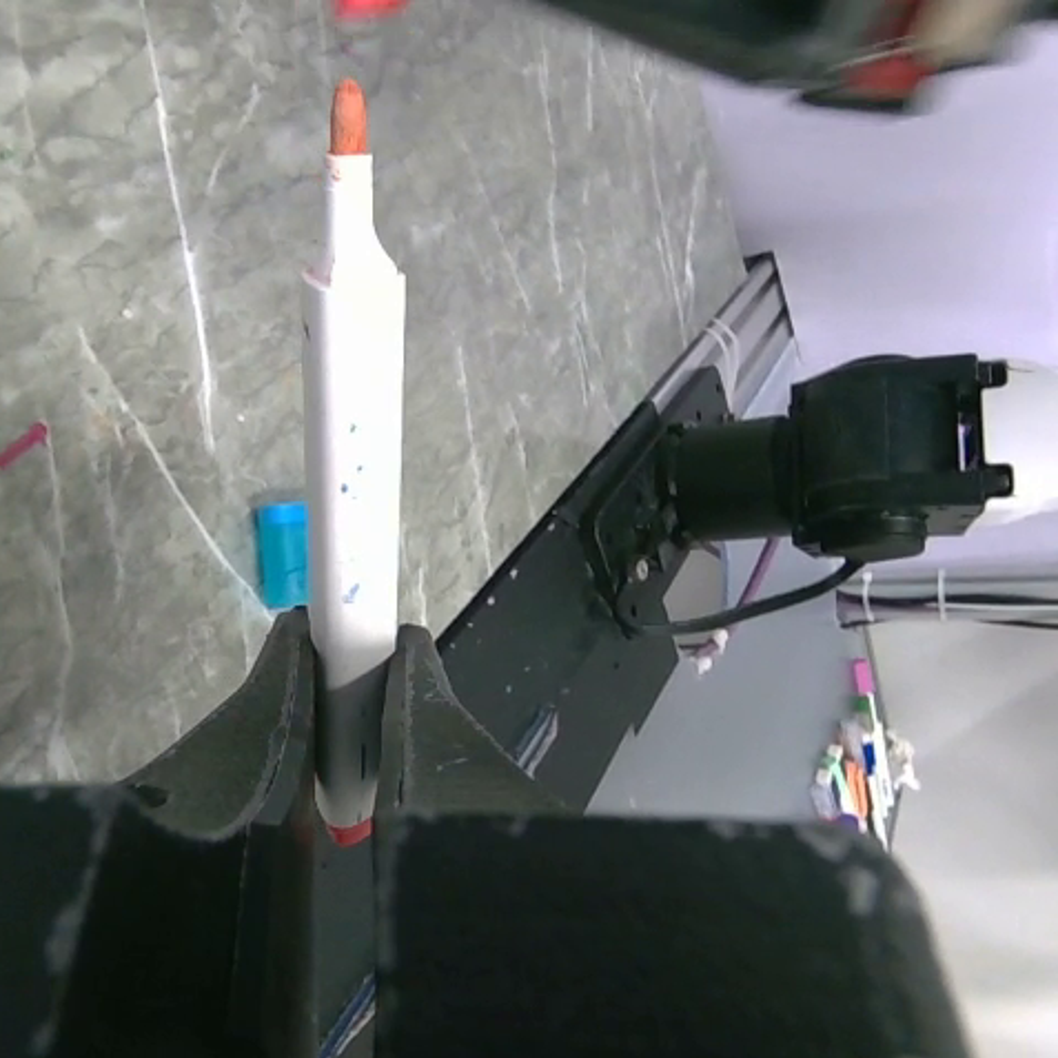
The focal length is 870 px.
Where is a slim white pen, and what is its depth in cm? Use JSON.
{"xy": [353, 289], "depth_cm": 9.8}
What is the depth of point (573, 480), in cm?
41.5
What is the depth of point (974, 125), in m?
0.56
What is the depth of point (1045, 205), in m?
0.56
